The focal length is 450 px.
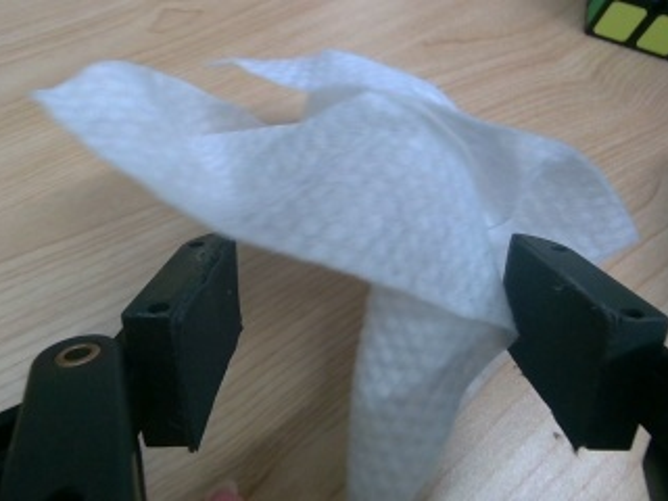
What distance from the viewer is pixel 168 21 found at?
167 millimetres

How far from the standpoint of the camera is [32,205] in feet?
0.420

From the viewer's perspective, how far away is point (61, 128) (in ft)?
0.461

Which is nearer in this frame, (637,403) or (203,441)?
(637,403)

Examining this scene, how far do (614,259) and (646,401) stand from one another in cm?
8.6

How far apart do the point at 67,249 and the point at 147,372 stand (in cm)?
7.5

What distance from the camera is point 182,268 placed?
80 mm

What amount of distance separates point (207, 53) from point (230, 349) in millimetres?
119

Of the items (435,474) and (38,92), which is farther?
(38,92)

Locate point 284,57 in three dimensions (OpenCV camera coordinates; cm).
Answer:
(-1.8, -7.1, 16.7)

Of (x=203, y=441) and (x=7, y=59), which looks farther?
(x=7, y=59)

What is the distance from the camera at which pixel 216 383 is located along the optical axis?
81 mm

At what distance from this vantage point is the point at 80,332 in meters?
0.114

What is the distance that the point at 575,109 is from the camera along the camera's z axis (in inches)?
6.84

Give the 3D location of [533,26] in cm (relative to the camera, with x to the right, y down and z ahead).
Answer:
(8.5, -9.6, 19.3)

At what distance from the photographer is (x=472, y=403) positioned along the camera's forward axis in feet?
0.390
